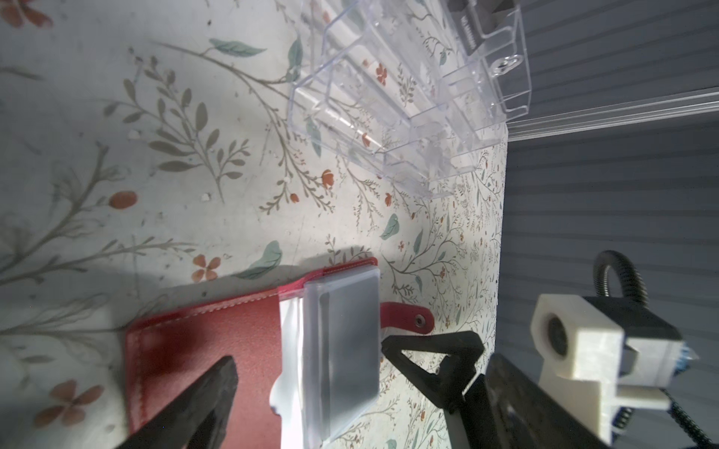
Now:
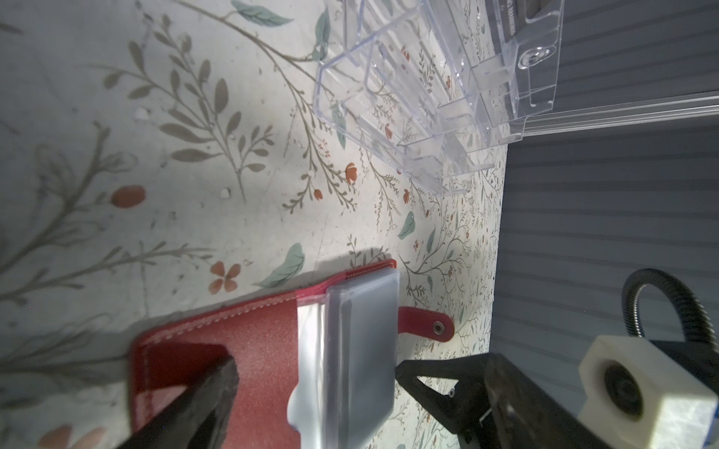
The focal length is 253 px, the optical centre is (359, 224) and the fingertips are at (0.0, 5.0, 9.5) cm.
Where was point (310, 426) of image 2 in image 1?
[291, 410]
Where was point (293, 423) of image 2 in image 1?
[275, 407]
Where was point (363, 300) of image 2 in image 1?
[341, 293]
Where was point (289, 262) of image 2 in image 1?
[267, 257]
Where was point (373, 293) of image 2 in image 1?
[352, 287]
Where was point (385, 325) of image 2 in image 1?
[365, 316]
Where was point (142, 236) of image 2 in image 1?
[134, 232]
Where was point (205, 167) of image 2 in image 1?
[188, 176]
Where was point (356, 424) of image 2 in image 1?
[337, 407]
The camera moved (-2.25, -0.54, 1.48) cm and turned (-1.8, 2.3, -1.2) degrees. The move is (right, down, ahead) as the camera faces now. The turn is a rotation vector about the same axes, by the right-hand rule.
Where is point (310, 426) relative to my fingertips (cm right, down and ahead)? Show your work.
Match in image 1: (291, 410)
Lens distortion: small
Without the rotation = (291, 410) rotated by (1.8, -2.3, 1.2) degrees = (278, 399)
Parallax in x = 278 - 310 = -32 px
Pixels from centre = 278 - 359 = -81 px
Depth = (focal length · move right - pixels from centre · move ahead) / parallax = (253 · (-2.25) - (-81) · 1.48) / (-32) = (-569.25 - (-119.88)) / (-32) = -449.37 / (-32) = 14.0 cm
Right of the camera ≈ -2.7 cm
Down from the camera ≈ 10.5 cm
Offset = (right, down, depth) - fingertips = (-2.7, 10.5, 14.0) - (0.0, 5.0, 9.5) = (-2.7, 5.5, 4.5) cm
Between the fingers? no
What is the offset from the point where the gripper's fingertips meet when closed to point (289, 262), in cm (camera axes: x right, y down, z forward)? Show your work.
Match in image 1: (267, 257)
Lens distortion: small
Without the rotation = (267, 257) rotated by (1.8, -2.3, 1.2) degrees = (255, 247)
Parallax in x = 255 - 289 = -34 px
Pixels from centre = 255 - 359 = -104 px
Depth = (focal length · move right - pixels from centre · move ahead) / parallax = (253 · (-2.25) - (-104) · 1.48) / (-34) = (-569.25 - (-153.92)) / (-34) = -415.33 / (-34) = 12.2 cm
Right of the camera = (x - centre x) · depth / focal length = (289 - 359) · 12.2 / 253 = -3.4 cm
Down from the camera = (y - centre y) · depth / focal length = (262 - 224) · 12.2 / 253 = 1.8 cm
Offset = (right, down, depth) - fingertips = (-3.4, 1.8, 12.2) - (0.0, 5.0, 9.5) = (-3.4, -3.2, 2.7) cm
Between the fingers? no
